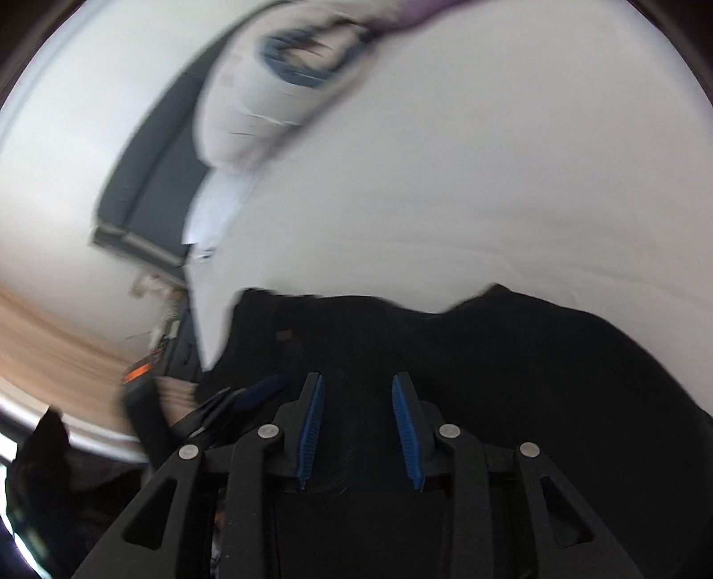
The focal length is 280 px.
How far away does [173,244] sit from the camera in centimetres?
108.3

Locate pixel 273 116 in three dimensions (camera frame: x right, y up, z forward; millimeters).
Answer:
(-194, 459, 518)

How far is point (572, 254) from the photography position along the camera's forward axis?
0.12m

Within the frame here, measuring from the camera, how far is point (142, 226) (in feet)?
3.17

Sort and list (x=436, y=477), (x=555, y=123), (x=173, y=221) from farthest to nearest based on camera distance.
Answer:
(x=173, y=221), (x=555, y=123), (x=436, y=477)

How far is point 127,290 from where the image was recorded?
45.14 inches

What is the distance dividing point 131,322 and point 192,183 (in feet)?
3.12

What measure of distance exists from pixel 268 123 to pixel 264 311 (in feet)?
1.74

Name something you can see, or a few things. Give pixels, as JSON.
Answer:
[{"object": "dark fabric", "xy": [512, 356]}]

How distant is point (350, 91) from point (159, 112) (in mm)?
981

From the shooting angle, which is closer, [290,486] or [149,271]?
[290,486]

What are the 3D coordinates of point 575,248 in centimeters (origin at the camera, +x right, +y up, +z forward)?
(13.4, 3.6, 12.3)

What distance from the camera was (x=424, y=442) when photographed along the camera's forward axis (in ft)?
0.25

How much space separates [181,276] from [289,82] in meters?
1.18

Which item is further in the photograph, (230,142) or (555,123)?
(230,142)

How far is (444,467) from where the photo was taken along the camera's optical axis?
6.6 cm

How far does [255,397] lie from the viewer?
0.806ft

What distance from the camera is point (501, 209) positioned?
0.552 ft
